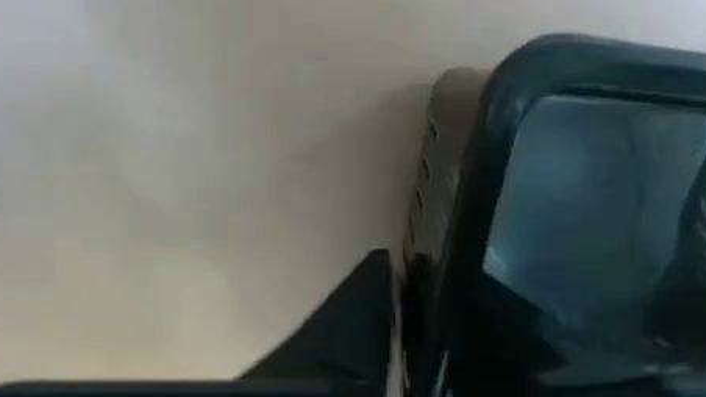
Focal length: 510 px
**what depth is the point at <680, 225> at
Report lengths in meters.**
I'd say 0.125 meters.

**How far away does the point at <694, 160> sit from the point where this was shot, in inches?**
Approximately 4.6 inches.

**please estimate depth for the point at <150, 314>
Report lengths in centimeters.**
Close to 11.8 centimeters.

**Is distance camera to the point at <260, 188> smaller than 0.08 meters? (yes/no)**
No.

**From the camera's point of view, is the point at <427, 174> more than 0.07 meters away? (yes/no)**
Yes.

